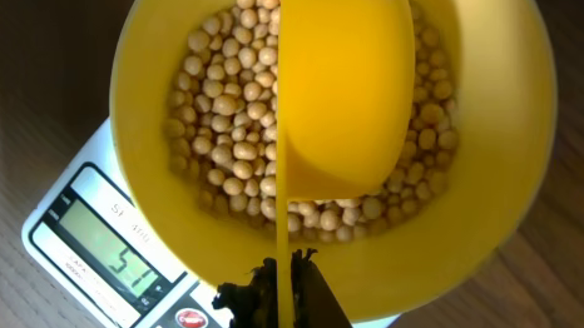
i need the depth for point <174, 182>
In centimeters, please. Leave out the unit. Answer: 13.9
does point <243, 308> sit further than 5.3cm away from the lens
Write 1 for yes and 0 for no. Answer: 1
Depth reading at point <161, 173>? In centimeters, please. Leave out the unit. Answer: 13.6
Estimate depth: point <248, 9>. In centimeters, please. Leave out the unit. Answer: 14.0
